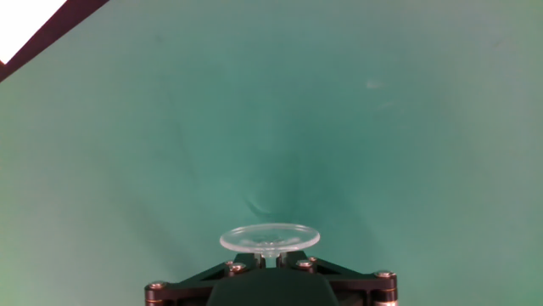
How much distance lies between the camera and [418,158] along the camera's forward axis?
296 millimetres

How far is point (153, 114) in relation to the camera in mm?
276

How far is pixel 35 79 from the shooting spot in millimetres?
266

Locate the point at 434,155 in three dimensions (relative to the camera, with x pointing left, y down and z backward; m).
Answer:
(-0.123, -0.002, -0.296)

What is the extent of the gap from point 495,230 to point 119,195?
297mm

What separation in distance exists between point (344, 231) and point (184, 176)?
0.131 m

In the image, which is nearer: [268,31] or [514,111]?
[268,31]

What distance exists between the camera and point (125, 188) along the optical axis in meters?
0.283

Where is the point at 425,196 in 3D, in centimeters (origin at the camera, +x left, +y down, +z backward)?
(-11.8, 3.0, -30.1)

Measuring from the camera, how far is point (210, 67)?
0.895 feet

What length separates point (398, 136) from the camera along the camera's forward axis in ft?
0.956

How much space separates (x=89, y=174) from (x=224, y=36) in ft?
0.458

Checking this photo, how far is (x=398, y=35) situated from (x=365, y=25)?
0.025 meters

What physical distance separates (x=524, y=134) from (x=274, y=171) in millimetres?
196

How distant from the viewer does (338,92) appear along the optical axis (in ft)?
0.926

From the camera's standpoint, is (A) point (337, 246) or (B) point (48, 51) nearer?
(B) point (48, 51)

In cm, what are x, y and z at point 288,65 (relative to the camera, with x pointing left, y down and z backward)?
(-1.0, -6.7, -27.6)

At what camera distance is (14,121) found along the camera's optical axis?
270mm

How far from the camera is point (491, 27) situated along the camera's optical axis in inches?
11.09

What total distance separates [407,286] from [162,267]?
197 mm

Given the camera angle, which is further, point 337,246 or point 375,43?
point 337,246
